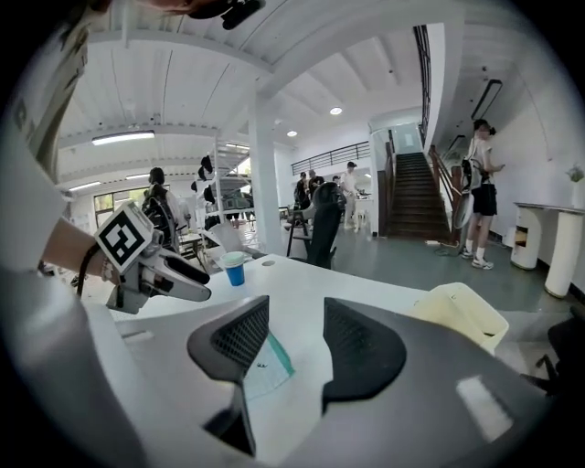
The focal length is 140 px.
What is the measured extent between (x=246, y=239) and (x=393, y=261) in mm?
1928

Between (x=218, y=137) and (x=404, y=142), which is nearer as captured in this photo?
(x=218, y=137)

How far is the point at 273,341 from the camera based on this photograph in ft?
0.653

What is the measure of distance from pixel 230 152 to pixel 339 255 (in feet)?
6.922

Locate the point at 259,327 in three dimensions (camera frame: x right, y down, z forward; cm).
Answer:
(-2.9, 7.6, 9.3)

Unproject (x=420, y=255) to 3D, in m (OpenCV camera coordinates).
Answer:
(1.698, 0.347, 1.496)

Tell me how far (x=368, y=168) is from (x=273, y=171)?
478.6cm

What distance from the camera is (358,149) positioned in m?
4.830

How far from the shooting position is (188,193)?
427.2 cm

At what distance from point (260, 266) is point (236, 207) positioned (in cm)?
131.1

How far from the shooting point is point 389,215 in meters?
2.594

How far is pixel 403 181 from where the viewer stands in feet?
10.703

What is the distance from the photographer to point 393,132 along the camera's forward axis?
4050mm

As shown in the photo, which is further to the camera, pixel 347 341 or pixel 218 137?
pixel 218 137

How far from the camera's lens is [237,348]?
0.067 m

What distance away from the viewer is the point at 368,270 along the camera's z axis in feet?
4.672

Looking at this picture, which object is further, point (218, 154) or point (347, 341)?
point (218, 154)
